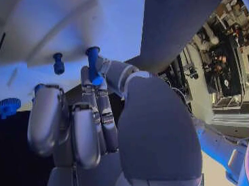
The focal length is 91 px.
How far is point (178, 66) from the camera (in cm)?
47.8
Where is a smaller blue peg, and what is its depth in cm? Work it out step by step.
Location: (59, 62)
Edge pixels: (58, 52), (59, 74)
Apparent size = √((59 − 58)² + (74 − 52)²) = 22 px
Real size ≈ 2.4 cm
Depth = focal length × real size ÷ apparent size = 91 × 2.4 ÷ 22 = 9.9 cm
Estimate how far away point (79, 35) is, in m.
0.090
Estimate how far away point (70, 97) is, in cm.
32.3
